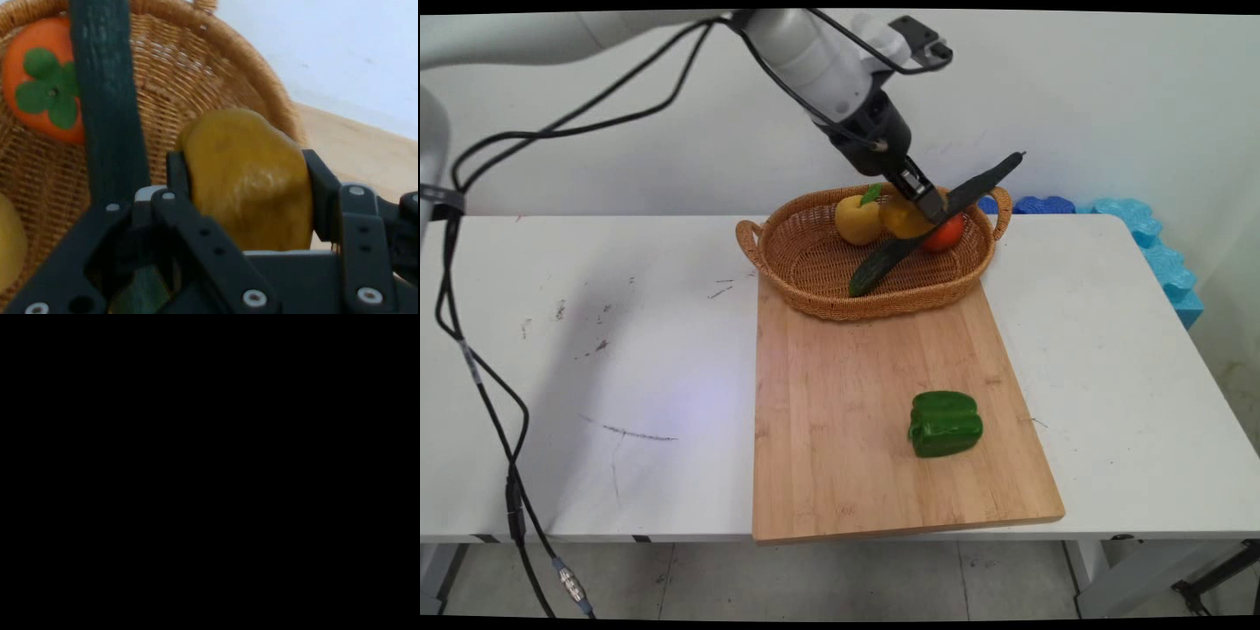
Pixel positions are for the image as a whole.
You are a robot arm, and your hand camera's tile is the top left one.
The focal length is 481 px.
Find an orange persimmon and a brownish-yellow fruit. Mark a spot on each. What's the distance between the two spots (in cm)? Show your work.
Orange persimmon: pixel (39, 86), depth ≈ 30.8 cm
Brownish-yellow fruit: pixel (252, 179), depth ≈ 16.2 cm
Gap in the image plane ≈ 11.7 cm
Depth gap = 30.8 - 16.2 = 14.6 cm
Total distance = √(gap in the image plane² + depth gap²) = √(11.7² + 14.6²) = 18.7 cm
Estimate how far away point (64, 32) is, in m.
0.31
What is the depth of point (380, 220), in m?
0.12
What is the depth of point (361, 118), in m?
0.37
